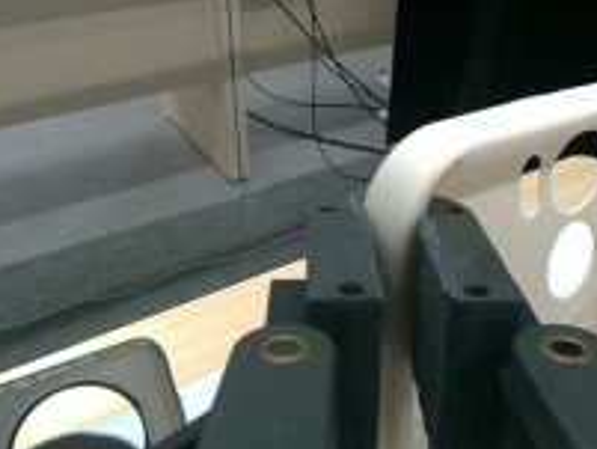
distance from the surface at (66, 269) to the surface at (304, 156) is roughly 2.6 feet
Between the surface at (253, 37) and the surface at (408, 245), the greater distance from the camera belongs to the surface at (253, 37).
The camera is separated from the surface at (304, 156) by 6.7 feet.
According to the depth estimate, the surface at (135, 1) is 5.0 feet from the camera.
